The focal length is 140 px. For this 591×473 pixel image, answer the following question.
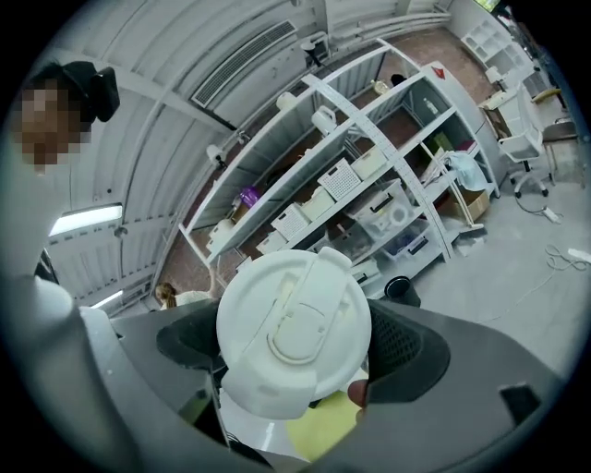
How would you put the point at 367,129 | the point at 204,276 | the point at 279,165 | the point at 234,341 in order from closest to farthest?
the point at 234,341, the point at 367,129, the point at 279,165, the point at 204,276

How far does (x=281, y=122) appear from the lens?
1022 mm

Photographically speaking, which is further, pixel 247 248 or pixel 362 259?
pixel 247 248

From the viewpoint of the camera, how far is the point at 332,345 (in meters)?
0.08

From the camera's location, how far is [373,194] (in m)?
1.00

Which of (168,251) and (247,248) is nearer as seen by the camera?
(247,248)

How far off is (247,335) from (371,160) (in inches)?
44.63

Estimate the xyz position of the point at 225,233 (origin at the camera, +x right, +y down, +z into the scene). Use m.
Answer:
(-0.672, 0.009, 1.288)

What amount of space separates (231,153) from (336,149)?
1.46 meters

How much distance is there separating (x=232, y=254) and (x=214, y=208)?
90.0cm

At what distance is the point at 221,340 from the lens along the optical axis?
7.2 centimetres

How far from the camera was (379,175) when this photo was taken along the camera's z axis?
89.1 cm

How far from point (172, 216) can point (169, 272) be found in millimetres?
1576

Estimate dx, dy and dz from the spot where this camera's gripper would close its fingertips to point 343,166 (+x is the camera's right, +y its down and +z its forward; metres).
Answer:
(0.356, -0.526, 0.820)

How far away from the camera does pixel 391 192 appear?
828 millimetres

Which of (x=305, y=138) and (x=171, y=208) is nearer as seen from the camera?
(x=305, y=138)

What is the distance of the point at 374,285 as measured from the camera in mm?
1180

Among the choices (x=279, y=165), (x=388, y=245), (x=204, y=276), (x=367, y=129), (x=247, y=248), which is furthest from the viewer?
(x=204, y=276)

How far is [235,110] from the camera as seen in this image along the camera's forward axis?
125.5 centimetres

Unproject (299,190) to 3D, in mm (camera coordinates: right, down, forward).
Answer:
(61, -504, 1656)

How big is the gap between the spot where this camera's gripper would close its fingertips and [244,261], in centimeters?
175.1

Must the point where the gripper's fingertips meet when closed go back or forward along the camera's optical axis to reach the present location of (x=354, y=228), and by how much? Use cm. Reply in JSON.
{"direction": "forward", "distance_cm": 86.8}

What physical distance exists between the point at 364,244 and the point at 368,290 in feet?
1.69

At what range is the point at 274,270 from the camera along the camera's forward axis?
9.7cm

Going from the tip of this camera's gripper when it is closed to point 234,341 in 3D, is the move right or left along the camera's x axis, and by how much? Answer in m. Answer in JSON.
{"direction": "left", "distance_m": 0.032}

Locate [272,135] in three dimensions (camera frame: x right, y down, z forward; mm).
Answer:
(-197, -881, 1116)

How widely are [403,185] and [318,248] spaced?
91.5 centimetres
